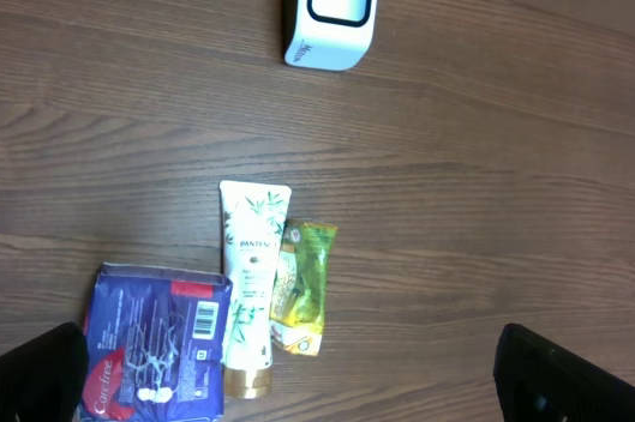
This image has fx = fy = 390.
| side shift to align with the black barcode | left 3in |
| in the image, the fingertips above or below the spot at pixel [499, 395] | above |
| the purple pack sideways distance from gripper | left 4in |
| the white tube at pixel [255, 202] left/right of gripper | left |
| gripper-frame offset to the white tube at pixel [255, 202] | left 1in, down 4in, forward 12in |
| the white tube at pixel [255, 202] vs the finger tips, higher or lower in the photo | higher |
